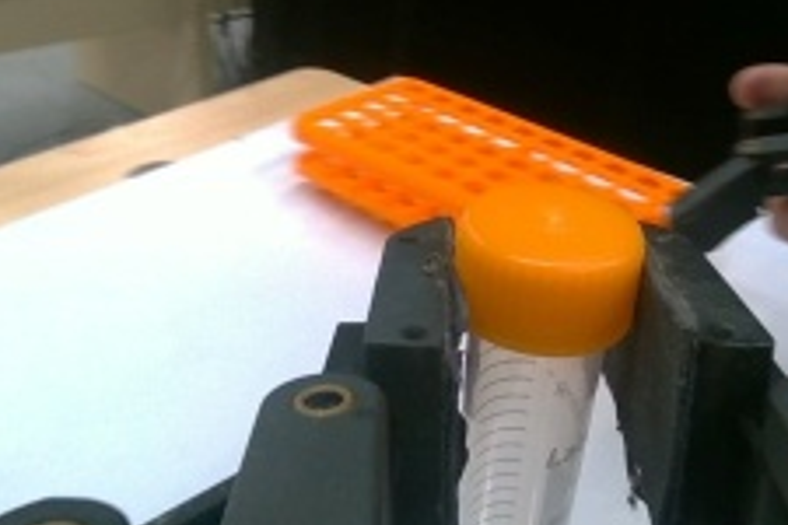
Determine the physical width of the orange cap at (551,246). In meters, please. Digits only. 0.023
